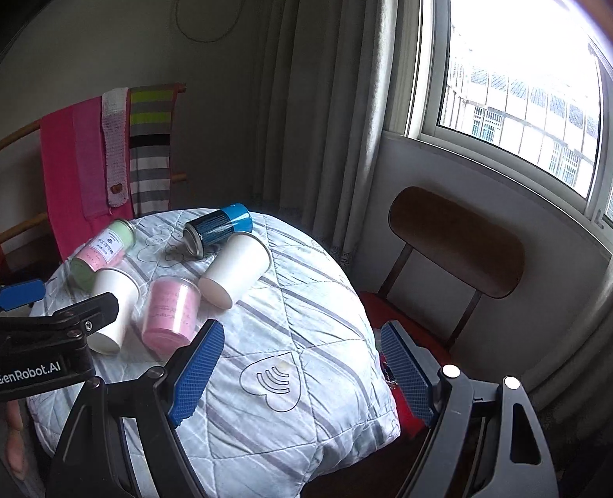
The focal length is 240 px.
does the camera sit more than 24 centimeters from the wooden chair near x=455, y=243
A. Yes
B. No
A.
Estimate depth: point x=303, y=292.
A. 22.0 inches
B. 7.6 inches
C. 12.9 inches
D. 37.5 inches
C.
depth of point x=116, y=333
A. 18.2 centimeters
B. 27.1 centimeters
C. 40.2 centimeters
A.
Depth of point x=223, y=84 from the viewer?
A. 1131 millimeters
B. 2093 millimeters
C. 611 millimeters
A.
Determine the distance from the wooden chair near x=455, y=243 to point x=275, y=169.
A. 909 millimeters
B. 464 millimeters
A.
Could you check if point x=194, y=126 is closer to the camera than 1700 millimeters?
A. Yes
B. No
A.
